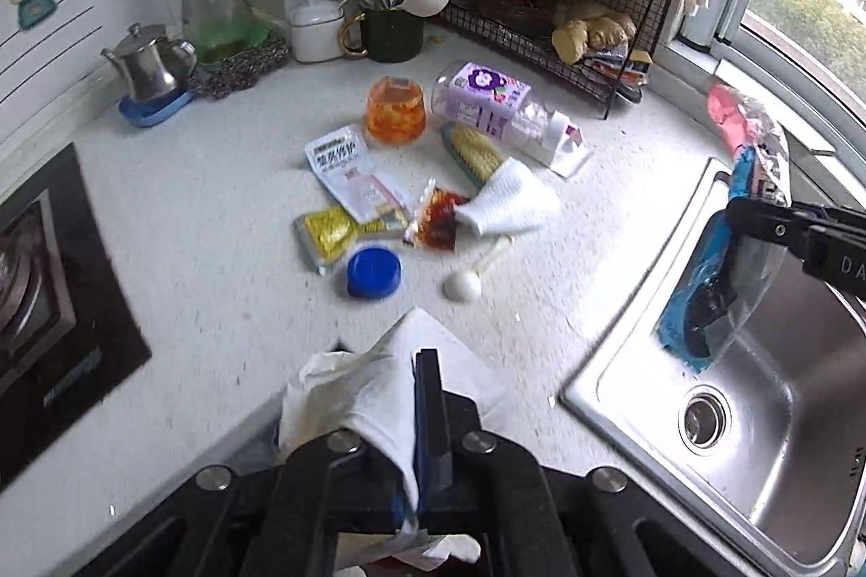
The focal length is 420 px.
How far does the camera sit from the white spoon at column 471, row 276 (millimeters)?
337 mm
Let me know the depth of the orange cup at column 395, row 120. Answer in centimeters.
40.1 cm
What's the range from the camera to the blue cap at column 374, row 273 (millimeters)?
328 mm
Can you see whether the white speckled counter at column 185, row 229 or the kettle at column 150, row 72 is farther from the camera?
the kettle
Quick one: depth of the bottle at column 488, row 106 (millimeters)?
366 mm
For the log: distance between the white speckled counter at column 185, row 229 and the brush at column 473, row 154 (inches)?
11.6 in
